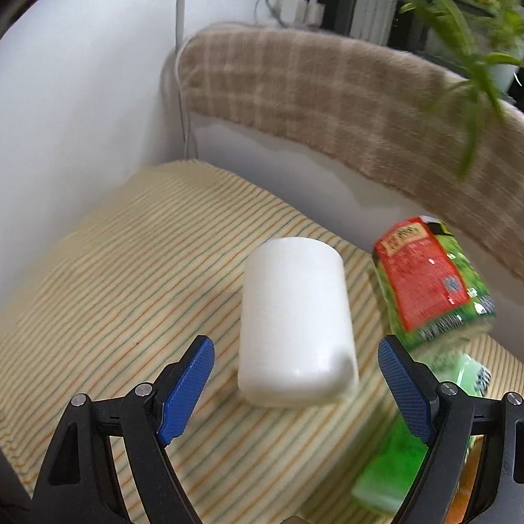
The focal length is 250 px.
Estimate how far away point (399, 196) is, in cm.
22.7
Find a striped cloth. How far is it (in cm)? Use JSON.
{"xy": [109, 285], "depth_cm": 19.0}
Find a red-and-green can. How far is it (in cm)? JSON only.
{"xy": [427, 277], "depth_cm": 15.0}
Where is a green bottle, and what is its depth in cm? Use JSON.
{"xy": [407, 448], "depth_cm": 10.7}
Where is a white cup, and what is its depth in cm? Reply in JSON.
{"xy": [297, 322], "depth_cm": 12.6}
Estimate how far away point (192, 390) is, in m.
0.086
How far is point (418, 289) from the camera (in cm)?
15.2
